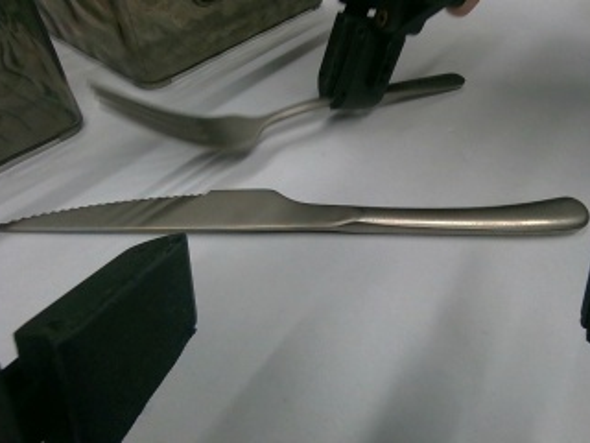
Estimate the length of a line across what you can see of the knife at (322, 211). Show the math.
Real size ≈ 21.7 cm
Opposite edges: (58, 210), (587, 213)
Size in pixels = sqrt((587 - 58)^2 + (213 - 210)^2) = 529 px
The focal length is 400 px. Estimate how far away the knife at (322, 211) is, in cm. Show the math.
Depth = focal length * real size / size in pixels = 400 * 21.7 / 529 = 16.4 cm
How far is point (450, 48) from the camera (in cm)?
26.7
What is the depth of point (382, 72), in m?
0.18
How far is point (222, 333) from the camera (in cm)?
12.8
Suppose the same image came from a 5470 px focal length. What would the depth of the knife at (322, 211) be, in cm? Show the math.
Depth = focal length * real size / size in pixels = 5470 * 21.7 / 529 = 224.4 cm
